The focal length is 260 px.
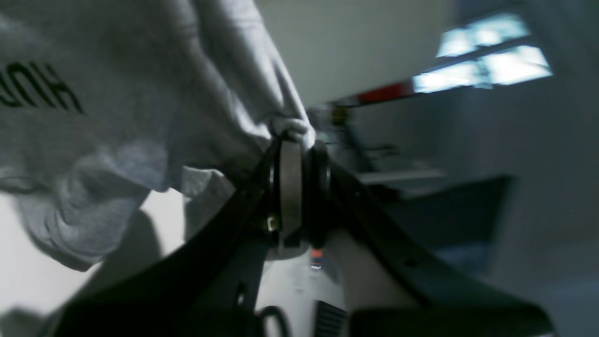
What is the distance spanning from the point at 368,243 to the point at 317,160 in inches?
1.61

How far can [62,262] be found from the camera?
272 millimetres

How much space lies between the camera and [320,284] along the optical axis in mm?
803

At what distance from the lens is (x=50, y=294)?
0.264m

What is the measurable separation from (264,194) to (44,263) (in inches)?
12.69

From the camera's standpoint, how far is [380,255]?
0.060 meters

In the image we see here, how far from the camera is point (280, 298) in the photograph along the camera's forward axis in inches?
24.01

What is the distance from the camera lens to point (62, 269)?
0.275 m

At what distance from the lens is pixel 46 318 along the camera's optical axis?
0.258 m

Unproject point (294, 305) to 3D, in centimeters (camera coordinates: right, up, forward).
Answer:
(-1.5, -34.9, 65.3)

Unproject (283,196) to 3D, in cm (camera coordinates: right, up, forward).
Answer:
(-0.6, -1.0, 9.5)

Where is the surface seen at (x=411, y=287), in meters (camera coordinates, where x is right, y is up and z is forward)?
(0.022, -0.023, 0.051)

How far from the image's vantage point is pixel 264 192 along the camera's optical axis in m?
0.086

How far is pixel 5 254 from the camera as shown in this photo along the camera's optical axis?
239 mm

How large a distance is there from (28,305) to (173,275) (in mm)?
332
